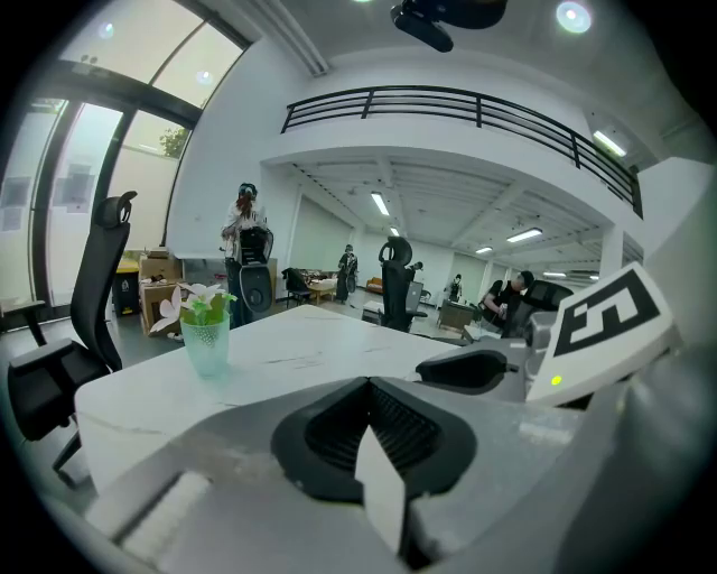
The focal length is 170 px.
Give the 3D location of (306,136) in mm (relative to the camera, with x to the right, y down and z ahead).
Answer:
(-795, -2191, 1841)

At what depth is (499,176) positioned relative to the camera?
5.246ft

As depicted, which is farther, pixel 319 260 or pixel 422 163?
pixel 319 260

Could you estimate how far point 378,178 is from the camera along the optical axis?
2750 mm

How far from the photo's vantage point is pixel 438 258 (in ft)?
14.88

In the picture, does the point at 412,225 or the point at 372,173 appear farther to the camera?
the point at 412,225

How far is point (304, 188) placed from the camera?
327.3 cm

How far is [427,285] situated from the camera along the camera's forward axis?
4.75m

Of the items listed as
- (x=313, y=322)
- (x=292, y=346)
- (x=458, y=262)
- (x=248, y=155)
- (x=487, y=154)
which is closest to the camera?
(x=292, y=346)

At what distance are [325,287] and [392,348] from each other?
3.57 m

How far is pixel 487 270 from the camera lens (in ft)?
13.68

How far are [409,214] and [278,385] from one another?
15.747 ft

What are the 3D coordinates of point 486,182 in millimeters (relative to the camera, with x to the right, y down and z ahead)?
(1769, -1542, 1841)

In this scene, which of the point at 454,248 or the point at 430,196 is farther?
the point at 454,248

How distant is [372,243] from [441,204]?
2.25m

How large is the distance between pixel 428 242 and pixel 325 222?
2973 mm

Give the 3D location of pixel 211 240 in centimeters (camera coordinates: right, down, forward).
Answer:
(-209.1, -69.0, 182.8)

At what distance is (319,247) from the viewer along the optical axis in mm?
4482

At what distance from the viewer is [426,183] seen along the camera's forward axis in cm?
247.8

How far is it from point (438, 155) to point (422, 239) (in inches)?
129.00

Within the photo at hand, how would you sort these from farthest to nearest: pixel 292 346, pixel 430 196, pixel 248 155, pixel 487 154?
pixel 430 196
pixel 248 155
pixel 487 154
pixel 292 346

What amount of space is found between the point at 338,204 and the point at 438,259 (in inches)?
128.69

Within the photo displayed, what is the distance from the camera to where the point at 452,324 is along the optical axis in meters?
3.88
